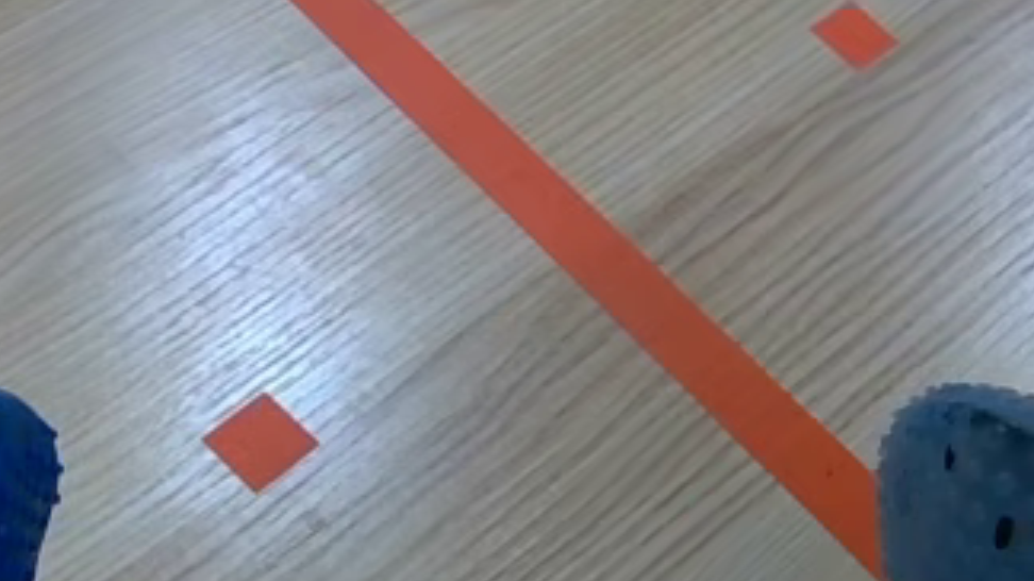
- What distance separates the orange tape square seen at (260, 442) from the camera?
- around 0.300 meters
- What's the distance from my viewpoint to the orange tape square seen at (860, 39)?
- around 0.361 meters
